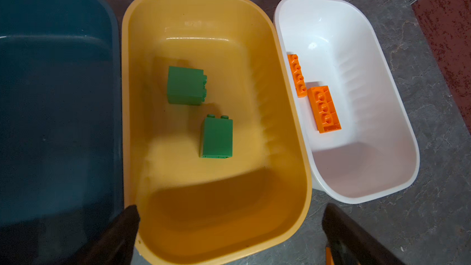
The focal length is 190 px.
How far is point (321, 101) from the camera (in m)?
0.277
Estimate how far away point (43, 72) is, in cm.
20.1
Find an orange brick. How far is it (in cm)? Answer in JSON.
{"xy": [320, 100], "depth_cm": 28.2}
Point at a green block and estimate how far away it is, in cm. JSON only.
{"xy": [187, 80], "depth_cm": 21.0}
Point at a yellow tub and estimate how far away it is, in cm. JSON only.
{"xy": [219, 209], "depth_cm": 21.1}
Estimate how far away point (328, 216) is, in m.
0.091
